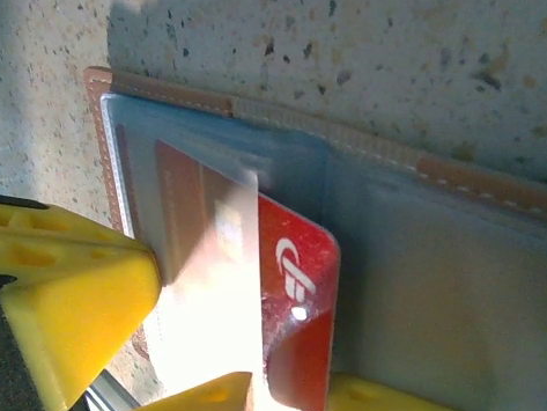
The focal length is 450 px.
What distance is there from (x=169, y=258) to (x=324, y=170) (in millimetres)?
56

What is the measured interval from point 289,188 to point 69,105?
0.110 m

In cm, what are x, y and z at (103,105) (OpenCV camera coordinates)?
(-4.5, -2.6, 12.1)

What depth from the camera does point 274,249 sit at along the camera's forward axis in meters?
0.083

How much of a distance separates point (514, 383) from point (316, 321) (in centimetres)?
3.2

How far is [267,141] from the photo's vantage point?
8.1 cm

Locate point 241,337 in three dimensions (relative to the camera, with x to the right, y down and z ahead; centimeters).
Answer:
(-0.7, 3.0, 10.3)

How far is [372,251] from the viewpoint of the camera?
0.251ft

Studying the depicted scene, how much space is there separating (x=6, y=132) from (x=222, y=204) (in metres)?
0.179

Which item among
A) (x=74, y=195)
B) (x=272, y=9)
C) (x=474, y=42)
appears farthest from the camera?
(x=74, y=195)

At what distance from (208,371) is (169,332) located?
20 mm

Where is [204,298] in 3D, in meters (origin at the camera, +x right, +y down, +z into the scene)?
(-0.017, 0.023, 0.111)

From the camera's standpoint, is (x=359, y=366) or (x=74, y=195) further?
(x=74, y=195)

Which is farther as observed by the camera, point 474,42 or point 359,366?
point 359,366

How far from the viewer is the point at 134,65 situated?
11.8 cm

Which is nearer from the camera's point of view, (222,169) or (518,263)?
(518,263)

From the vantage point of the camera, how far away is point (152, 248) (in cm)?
12.4

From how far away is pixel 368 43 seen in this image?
2.73 inches

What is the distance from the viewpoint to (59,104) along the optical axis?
16.2 centimetres

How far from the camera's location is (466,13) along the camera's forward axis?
0.191 feet

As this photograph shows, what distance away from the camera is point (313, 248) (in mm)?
76

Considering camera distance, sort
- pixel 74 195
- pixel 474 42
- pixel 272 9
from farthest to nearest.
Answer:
pixel 74 195 → pixel 272 9 → pixel 474 42

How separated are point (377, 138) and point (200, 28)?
1.82 inches
